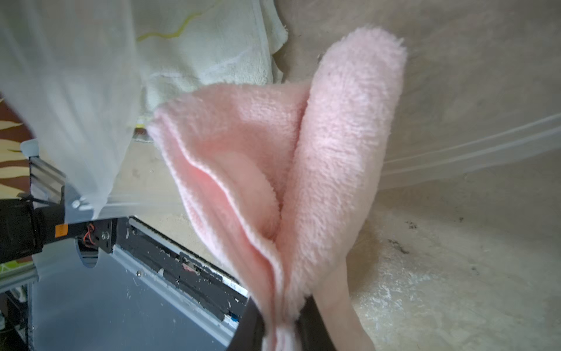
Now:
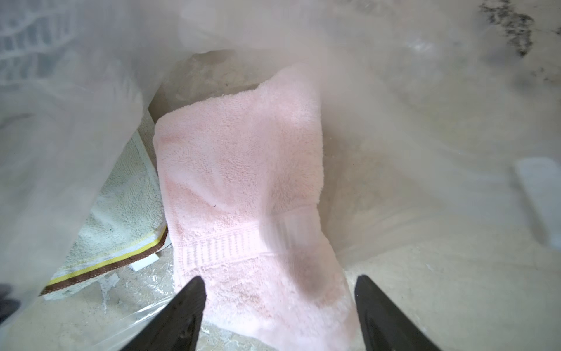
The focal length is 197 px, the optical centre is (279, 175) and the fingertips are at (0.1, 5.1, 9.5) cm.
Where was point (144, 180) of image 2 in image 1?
[256, 53]
